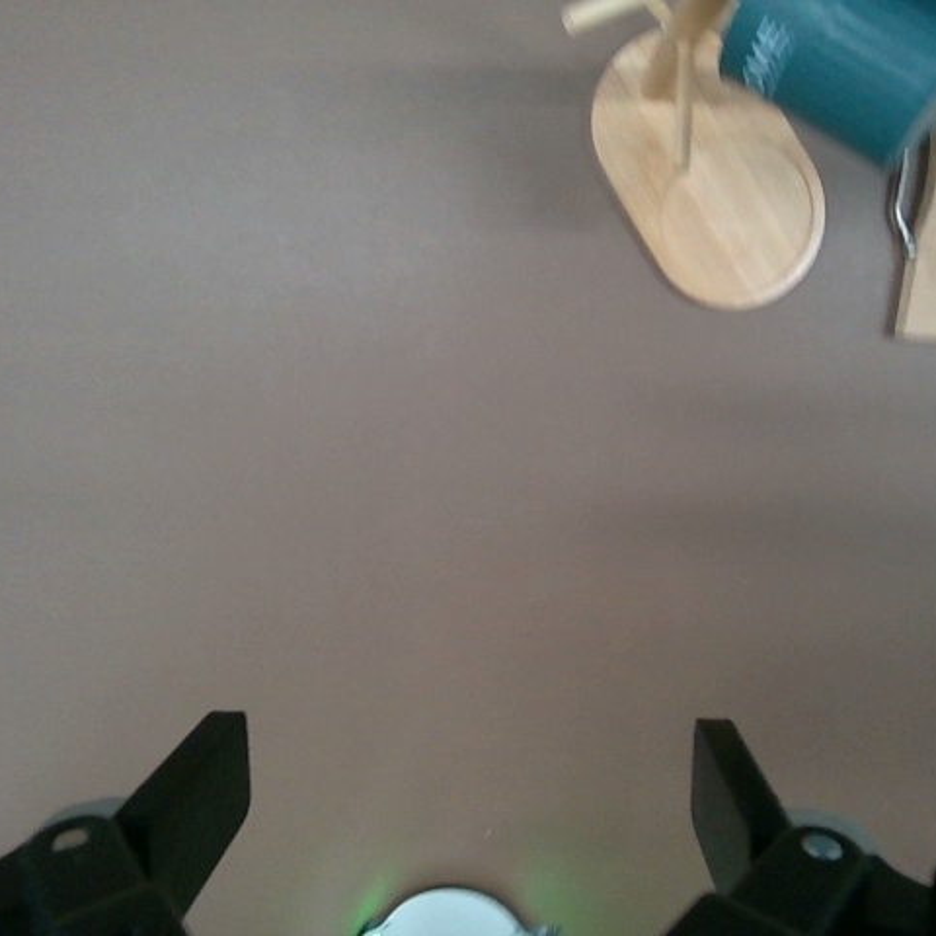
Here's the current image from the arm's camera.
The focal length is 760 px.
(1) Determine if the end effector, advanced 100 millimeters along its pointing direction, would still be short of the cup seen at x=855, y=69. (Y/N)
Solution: Y
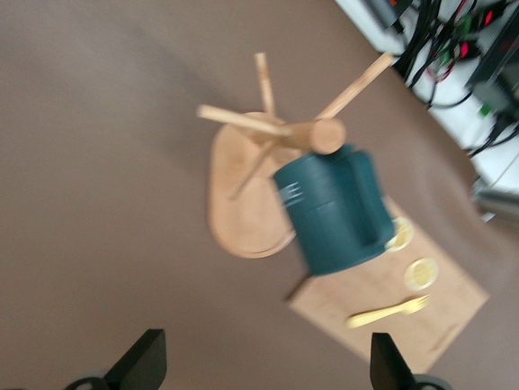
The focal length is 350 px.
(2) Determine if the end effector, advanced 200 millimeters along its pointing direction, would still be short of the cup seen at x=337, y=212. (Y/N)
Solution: N
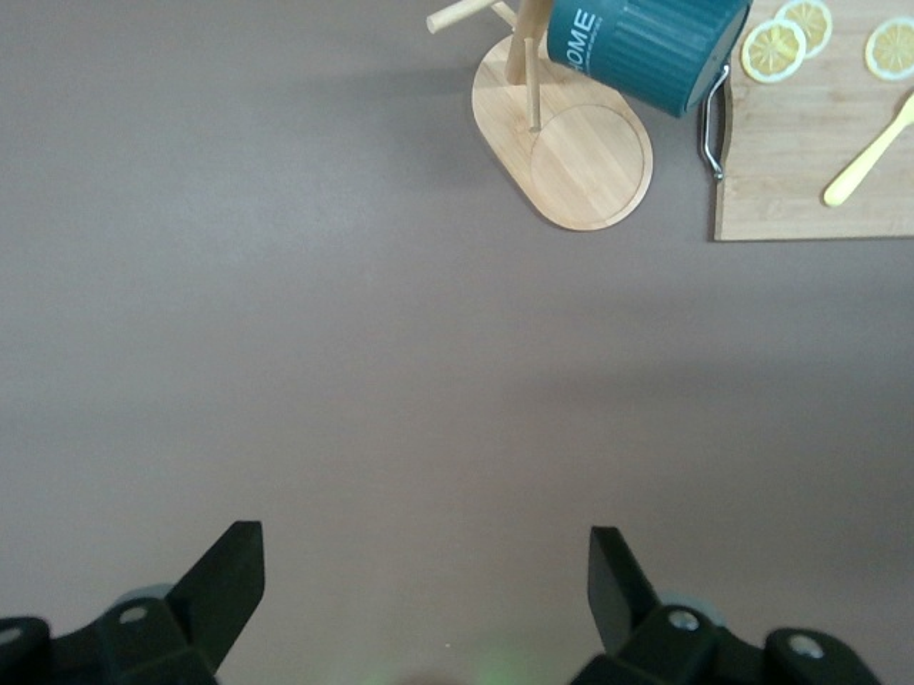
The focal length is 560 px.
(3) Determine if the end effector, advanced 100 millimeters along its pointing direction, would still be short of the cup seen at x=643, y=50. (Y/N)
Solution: Y
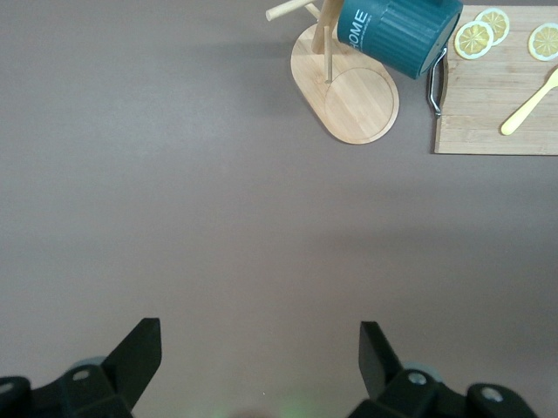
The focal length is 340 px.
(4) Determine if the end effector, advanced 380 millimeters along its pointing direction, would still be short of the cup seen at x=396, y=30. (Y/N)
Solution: N
